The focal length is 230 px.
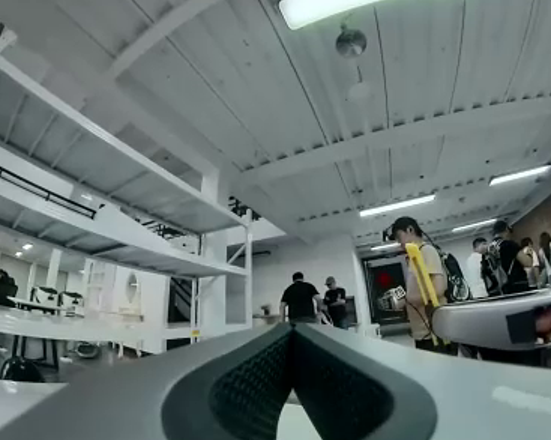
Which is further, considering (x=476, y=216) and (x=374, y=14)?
(x=476, y=216)

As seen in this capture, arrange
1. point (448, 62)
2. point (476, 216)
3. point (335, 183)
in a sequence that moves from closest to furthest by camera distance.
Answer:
point (448, 62) < point (335, 183) < point (476, 216)

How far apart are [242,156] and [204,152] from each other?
1.619 ft

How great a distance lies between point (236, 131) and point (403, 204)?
2493 mm

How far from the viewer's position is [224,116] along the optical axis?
2.033 meters

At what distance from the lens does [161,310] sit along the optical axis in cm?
334.6

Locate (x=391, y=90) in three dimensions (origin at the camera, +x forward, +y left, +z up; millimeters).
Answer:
(1784, -1067, 1211)

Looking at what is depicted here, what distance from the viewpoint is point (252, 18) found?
1.223m

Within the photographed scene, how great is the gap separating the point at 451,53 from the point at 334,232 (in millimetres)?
4123

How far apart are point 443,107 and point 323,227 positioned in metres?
3.268

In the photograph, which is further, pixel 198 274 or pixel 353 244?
pixel 353 244

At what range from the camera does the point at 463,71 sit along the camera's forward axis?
1.469 m

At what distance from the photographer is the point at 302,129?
224.8 centimetres

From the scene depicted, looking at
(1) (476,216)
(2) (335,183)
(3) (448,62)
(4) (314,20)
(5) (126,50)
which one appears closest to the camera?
(4) (314,20)

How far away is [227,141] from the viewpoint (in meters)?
2.355

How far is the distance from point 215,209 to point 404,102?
204.8 centimetres

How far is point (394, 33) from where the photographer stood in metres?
1.288

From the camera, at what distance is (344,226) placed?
4.798 metres

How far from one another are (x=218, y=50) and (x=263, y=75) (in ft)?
1.343

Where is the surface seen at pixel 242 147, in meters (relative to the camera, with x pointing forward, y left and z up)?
(2.468, 0.376, 0.811)

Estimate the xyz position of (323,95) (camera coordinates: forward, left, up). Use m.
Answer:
(1.850, -0.423, 1.125)

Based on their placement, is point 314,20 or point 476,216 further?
point 476,216

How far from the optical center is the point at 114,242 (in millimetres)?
1009
